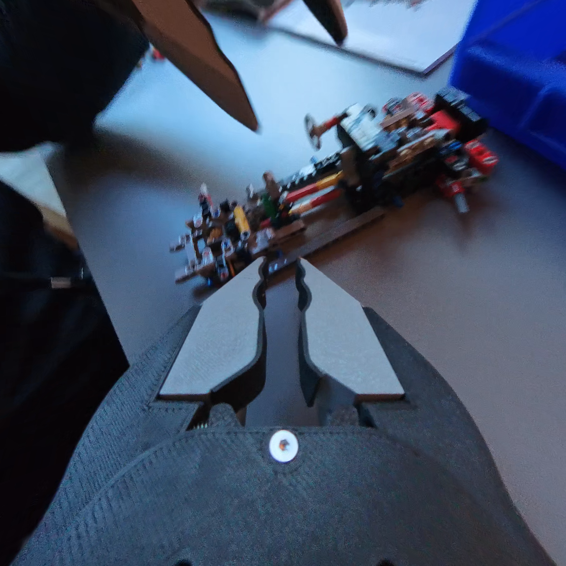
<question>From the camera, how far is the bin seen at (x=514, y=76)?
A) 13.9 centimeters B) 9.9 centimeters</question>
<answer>A)</answer>
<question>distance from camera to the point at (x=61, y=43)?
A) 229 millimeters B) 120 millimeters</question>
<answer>A)</answer>
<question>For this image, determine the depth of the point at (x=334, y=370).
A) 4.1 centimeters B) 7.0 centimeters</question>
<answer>B)</answer>
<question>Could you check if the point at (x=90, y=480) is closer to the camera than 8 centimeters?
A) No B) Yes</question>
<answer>B)</answer>
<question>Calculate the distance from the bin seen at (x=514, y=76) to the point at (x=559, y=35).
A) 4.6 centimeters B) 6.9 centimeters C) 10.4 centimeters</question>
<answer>C)</answer>
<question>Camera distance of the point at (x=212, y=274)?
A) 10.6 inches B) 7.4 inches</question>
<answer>B)</answer>
